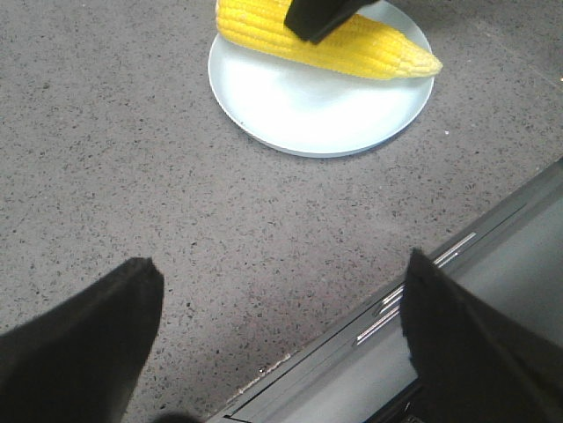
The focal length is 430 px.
The distance separating the corn at (352, 44) and the plate at (308, 106) is roughly 2.3 in.
The camera sees the plate at (308, 106) at a depth of 13.8 in.
Out of the corn at (352, 44) and pixel (133, 314), the one further from the camera is the corn at (352, 44).
